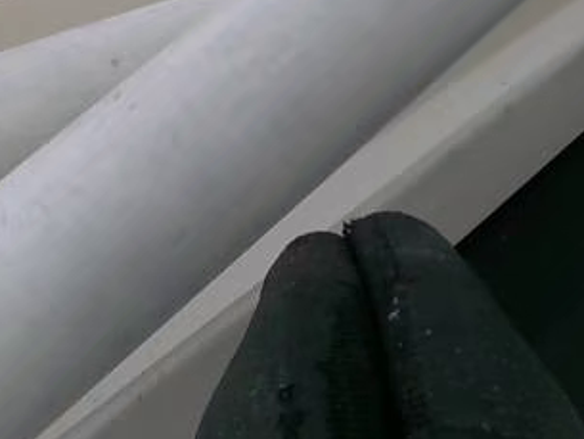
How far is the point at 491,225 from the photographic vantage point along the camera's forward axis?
0.181 metres

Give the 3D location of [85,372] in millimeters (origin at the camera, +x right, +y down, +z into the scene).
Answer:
(-26, 19, 101)

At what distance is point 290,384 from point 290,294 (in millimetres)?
14

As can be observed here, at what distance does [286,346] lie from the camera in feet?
0.228

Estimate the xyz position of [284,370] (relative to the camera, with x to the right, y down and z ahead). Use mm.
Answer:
(-1, 13, 67)

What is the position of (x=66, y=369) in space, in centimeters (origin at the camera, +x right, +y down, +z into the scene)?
(-2.8, 1.8, 9.9)

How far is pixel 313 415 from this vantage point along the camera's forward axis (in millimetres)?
63

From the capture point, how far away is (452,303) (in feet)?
0.240

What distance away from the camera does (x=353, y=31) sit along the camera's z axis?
10.0 cm

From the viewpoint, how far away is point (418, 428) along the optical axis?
0.061 metres

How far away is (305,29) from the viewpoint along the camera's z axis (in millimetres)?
99

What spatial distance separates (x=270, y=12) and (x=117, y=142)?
0.026m

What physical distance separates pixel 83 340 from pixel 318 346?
0.135ft

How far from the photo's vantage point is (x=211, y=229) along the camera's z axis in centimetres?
10.0

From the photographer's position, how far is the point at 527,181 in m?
0.186

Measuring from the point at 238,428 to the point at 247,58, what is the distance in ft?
0.162
